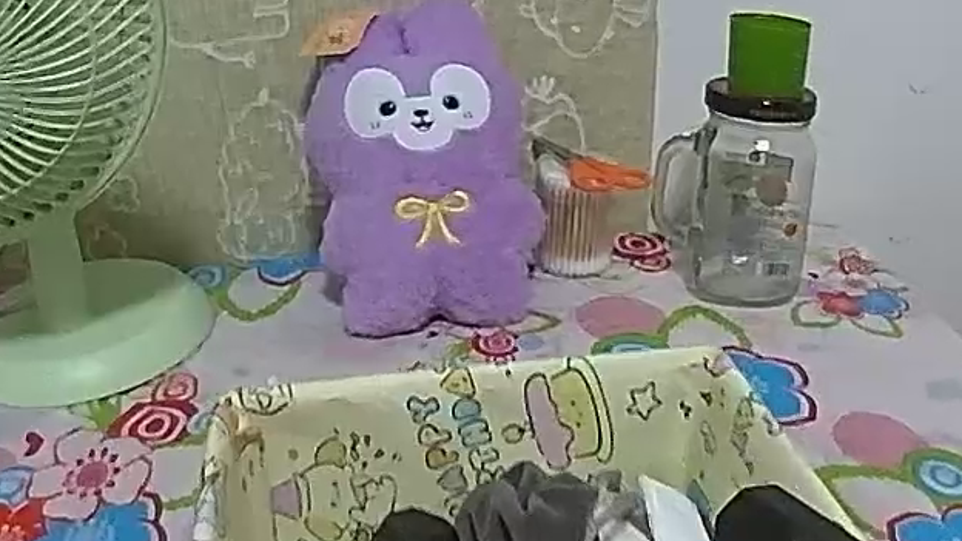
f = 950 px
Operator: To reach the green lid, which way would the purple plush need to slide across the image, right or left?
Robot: Right
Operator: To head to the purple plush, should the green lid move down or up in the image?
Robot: Down
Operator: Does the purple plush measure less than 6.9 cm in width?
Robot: No
